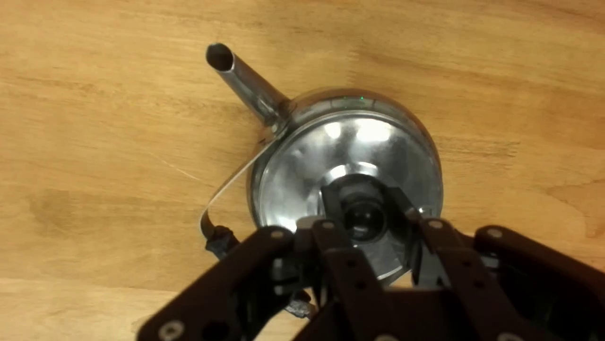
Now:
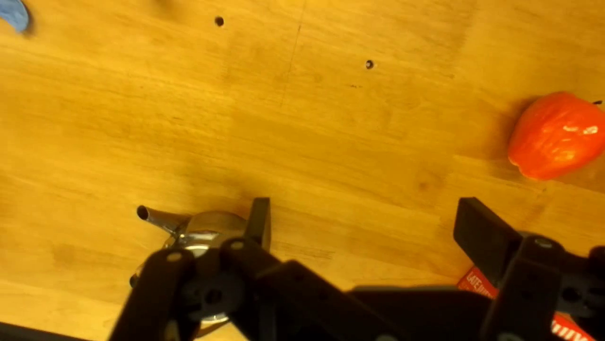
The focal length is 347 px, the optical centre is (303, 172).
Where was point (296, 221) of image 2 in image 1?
[454, 92]
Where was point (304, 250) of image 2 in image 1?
[469, 145]
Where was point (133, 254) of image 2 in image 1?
[174, 193]
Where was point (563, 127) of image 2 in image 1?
out of view
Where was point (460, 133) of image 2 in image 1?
out of view
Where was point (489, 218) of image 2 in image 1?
on the gripper
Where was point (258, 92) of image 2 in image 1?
out of view
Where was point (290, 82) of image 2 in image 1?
out of view
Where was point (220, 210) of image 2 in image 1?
[322, 88]
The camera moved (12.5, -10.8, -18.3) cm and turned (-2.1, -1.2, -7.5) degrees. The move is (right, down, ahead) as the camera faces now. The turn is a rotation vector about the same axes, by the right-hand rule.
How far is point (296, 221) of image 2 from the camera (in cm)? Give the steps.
Match in image 1: (454, 92)
Lens distortion: small
With the camera's turn undone = (454, 92) rotated by (2.1, 1.2, 7.5) degrees = (474, 99)
Parallax in x = 474 - 296 = 178 px
Pixels from centre = 474 - 303 = 171 px
Depth = (focal length * move right - pixels from centre * move ahead) / parallax = (347 * 12.5 - 171 * (-18.3)) / 178 = (4337.5 - (-3129.3)) / 178 = 7466.8 / 178 = 41.9 cm
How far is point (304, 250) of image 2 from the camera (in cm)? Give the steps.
Match in image 1: (469, 145)
Lens distortion: small
With the camera's turn undone = (469, 145) rotated by (2.1, 1.2, 7.5) degrees = (481, 155)
Parallax in x = 481 - 304 = 177 px
Pixels from centre = 481 - 303 = 178 px
Depth = (focal length * move right - pixels from centre * move ahead) / parallax = (347 * 12.5 - 178 * (-18.3)) / 177 = (4337.5 - (-3257.4)) / 177 = 7594.9 / 177 = 42.9 cm
